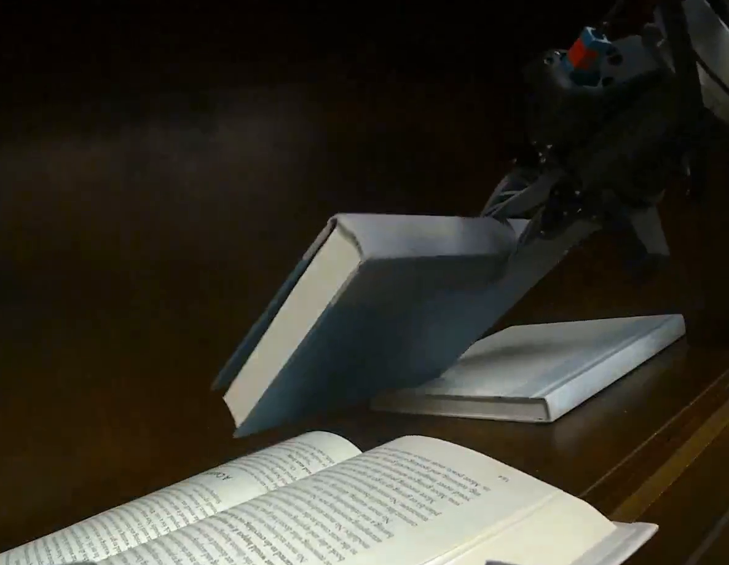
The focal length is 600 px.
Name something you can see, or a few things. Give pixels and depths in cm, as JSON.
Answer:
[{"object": "closed blue hardcover book", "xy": [360, 318], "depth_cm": 36.2}, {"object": "white squarish book", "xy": [549, 364], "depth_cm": 49.7}, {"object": "open white paperback", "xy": [266, 564], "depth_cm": 19.8}]

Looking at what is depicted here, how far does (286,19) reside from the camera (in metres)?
0.578

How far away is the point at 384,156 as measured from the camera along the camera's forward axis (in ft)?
2.096

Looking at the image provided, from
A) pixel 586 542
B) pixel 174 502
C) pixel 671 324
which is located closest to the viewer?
pixel 586 542

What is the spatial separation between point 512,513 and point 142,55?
0.442m

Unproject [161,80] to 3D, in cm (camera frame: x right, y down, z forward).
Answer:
(-16.0, -16.7, 48.9)

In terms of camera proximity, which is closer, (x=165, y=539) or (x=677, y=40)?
(x=165, y=539)

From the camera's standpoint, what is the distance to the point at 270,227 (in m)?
0.540

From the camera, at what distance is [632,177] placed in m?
0.329

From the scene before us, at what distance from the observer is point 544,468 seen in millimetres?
345

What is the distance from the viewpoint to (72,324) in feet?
1.363

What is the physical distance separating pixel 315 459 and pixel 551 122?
8.50 inches

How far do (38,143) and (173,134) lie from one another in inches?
4.29

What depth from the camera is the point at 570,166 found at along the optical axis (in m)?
0.345

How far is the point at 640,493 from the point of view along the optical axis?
12.35 inches

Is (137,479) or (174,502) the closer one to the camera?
(174,502)

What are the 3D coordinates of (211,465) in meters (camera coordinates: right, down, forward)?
(-0.124, 0.149, 0.471)

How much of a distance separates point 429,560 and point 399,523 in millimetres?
24
